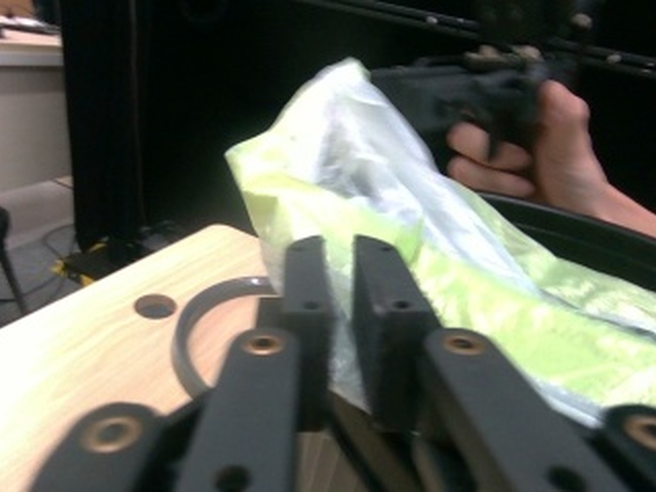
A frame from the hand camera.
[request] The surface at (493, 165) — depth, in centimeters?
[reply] 29.3 centimeters
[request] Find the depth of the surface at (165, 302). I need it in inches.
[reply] 20.8 inches
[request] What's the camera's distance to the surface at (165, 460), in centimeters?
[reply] 5.6 centimeters
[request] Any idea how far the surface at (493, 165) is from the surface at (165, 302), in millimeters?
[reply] 403 millimeters
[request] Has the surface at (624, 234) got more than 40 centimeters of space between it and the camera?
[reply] No
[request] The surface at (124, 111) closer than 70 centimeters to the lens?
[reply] No
